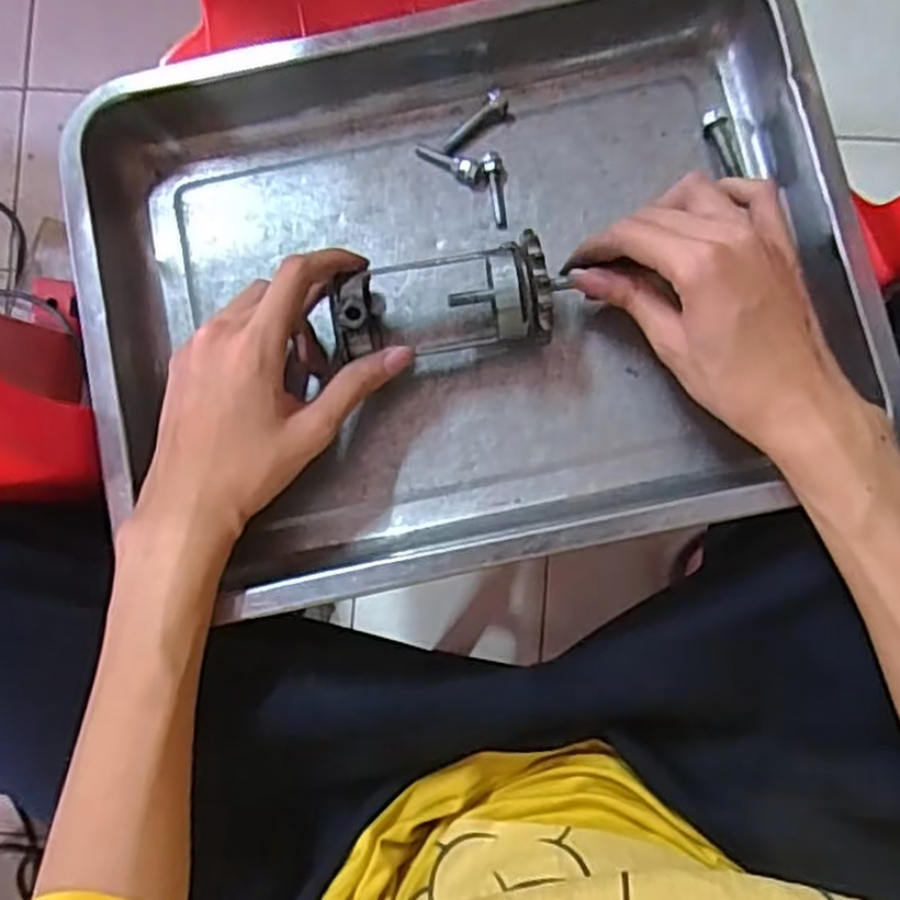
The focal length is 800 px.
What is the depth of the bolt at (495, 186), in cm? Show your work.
Edges: (488, 152), (506, 229)
Real span ≈ 4.4 cm
Span in pixels = √((506 − 488)² + (229 − 152)²) = 79 px
Distance from the camera = focal length × real span ÷ span in pixels = 800 × 4.4 ÷ 79 = 44.6 cm
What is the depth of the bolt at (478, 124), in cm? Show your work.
Edges: (502, 90), (445, 154)
Real span ≈ 4.8 cm
Span in pixels = √((502 − 445)² + (154 − 90)²) = 86 px
Distance from the camera = focal length × real span ÷ span in pixels = 800 × 4.8 ÷ 86 = 44.7 cm
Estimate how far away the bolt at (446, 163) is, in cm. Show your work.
Edges: (414, 152), (479, 175)
Real span ≈ 3.9 cm
Span in pixels = √((479 − 414)² + (175 − 152)²) = 69 px
Distance from the camera = focal length × real span ÷ span in pixels = 800 × 3.9 ÷ 69 = 45.2 cm
